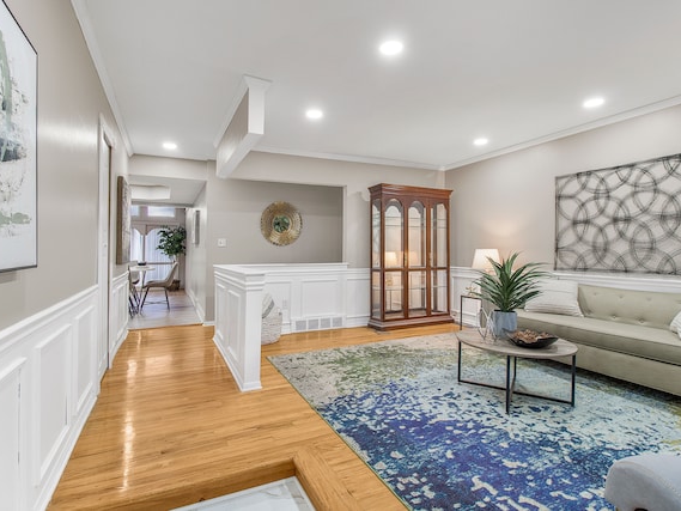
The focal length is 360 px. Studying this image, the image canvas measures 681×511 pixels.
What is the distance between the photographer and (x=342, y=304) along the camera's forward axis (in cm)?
513

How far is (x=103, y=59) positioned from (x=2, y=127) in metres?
1.88

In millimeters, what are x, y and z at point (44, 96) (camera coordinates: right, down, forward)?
(-1252, -674, 1465)

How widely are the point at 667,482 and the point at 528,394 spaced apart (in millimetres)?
1671

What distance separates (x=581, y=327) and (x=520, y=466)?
6.10ft

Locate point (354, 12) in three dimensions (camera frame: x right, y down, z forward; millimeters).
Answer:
(78, -1367, 2010)

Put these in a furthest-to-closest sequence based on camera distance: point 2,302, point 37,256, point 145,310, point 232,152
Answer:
point 145,310, point 232,152, point 37,256, point 2,302

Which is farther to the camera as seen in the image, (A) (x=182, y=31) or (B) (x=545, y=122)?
(B) (x=545, y=122)

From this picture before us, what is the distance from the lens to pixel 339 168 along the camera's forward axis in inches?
203

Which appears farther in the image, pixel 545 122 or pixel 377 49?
pixel 545 122

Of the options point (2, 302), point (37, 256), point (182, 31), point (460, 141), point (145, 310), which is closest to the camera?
point (2, 302)

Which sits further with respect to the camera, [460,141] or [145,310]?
[145,310]

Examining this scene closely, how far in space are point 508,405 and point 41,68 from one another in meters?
3.09

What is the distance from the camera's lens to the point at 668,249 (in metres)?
3.28

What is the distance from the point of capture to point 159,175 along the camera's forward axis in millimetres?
4907

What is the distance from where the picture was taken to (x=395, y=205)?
507 centimetres

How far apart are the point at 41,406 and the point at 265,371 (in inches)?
75.3

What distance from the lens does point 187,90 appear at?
2.95 m

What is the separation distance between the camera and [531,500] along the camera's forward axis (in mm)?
1586

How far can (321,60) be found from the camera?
2.52 metres

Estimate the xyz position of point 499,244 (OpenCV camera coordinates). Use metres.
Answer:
(2.15, -0.15, 4.91)

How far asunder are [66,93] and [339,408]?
243 cm

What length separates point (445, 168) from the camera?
5839 millimetres
